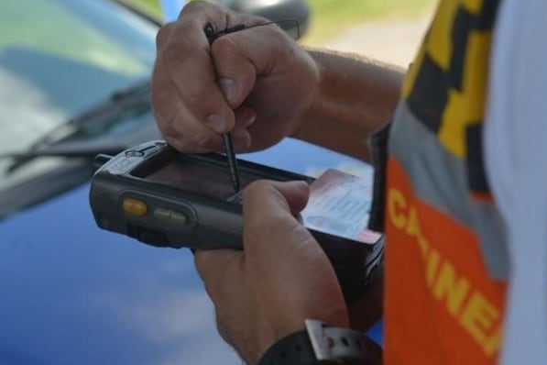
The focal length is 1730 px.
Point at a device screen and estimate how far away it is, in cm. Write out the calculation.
Position in the image: (197, 177)
Endpoints: (143, 176), (246, 185)
Span in the image = sqrt((246 - 143)^2 + (185 - 176)^2) = 103 px
Real span ≈ 6.5 cm
Depth = focal length * real span / span in the image = 1730 * 6.5 / 103 = 109.2 cm
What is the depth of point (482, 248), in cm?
74.0
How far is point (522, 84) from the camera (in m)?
0.696
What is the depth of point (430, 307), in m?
0.790
